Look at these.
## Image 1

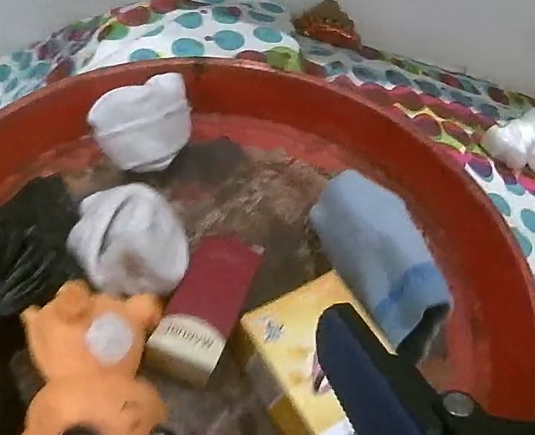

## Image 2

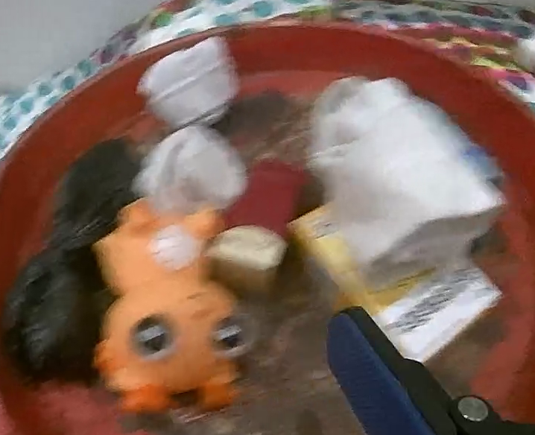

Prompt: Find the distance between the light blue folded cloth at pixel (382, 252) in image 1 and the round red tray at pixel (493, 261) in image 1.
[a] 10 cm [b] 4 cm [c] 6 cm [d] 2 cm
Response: [a]

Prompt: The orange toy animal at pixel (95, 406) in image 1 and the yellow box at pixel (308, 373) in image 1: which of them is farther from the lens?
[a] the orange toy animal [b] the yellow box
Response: [b]

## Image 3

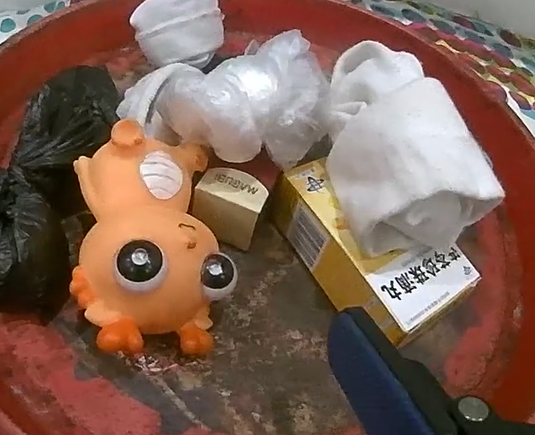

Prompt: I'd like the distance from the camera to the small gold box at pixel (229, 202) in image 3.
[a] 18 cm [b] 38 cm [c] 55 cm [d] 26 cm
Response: [a]

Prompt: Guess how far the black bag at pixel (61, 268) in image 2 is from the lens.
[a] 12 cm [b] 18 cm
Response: [b]

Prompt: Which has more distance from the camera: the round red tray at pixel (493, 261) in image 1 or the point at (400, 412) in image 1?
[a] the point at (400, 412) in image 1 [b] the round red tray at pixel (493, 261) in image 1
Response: [b]

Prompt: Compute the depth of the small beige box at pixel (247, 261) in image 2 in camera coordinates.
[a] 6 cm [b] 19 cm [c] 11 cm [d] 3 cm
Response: [b]

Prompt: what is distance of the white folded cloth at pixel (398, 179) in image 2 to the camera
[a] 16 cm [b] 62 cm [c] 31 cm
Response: [a]

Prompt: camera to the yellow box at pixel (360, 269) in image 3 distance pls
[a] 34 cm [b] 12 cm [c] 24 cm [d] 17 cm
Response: [d]

